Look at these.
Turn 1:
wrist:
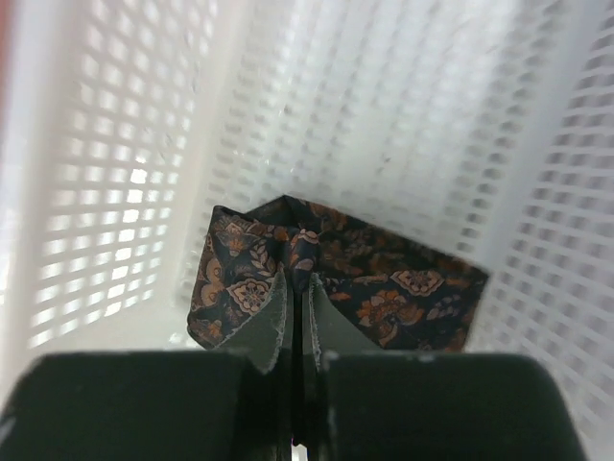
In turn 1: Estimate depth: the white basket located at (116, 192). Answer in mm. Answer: 181 millimeters.
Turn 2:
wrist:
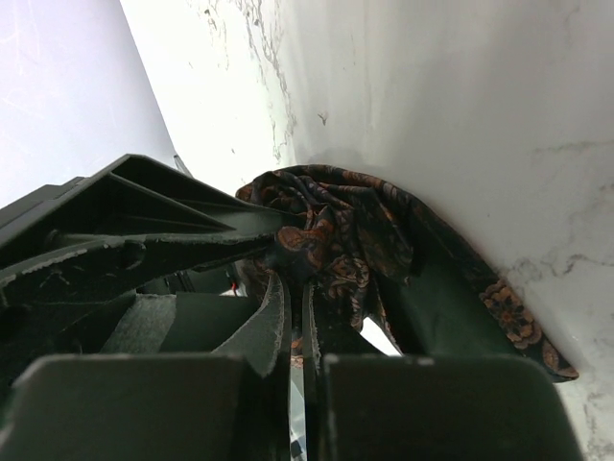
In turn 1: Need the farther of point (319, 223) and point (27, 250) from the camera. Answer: Point (319, 223).
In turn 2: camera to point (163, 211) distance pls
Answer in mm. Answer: 140 millimeters.
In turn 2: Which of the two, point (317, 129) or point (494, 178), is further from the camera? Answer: Point (317, 129).
